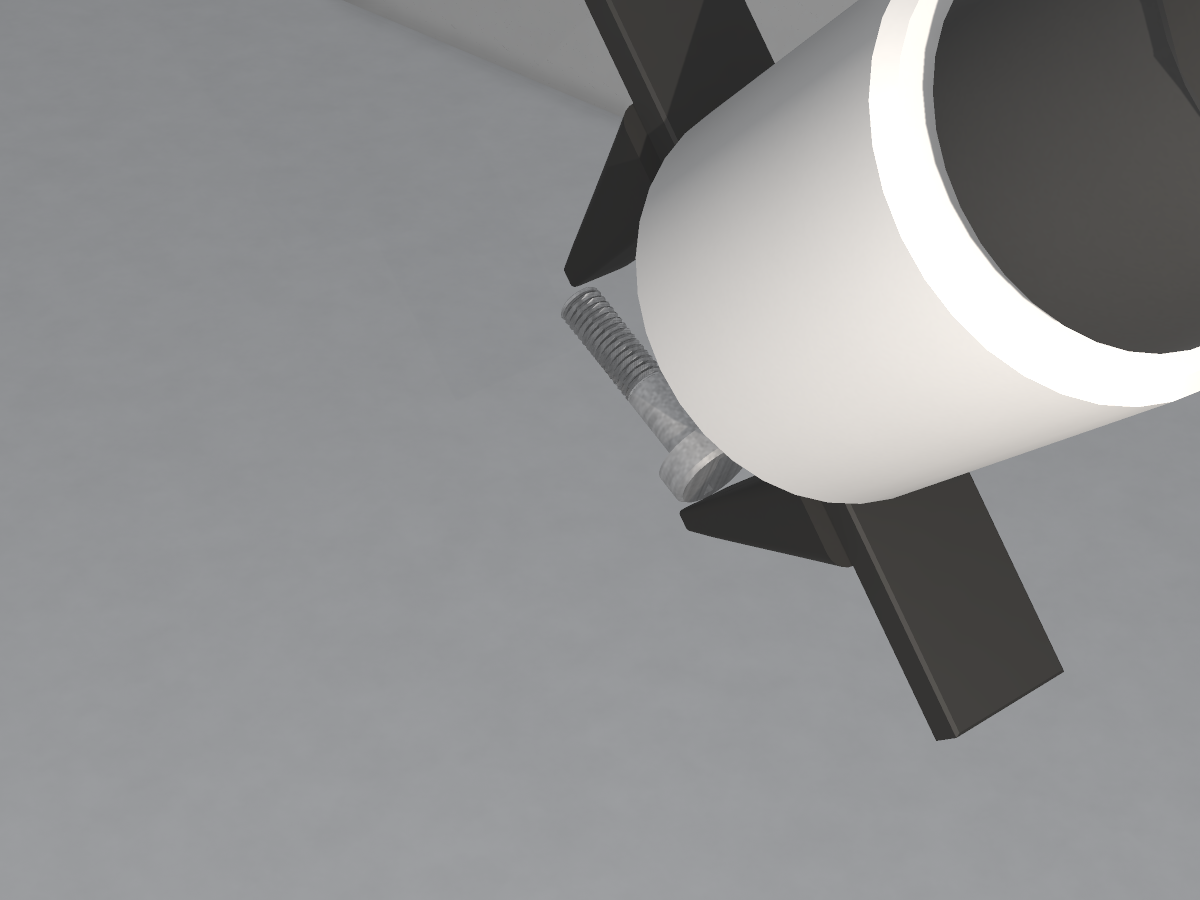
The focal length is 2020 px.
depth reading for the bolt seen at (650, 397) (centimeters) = 33
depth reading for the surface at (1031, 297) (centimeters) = 22
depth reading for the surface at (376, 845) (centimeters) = 200
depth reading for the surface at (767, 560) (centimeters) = 238
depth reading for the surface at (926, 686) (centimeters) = 29
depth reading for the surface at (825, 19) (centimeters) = 295
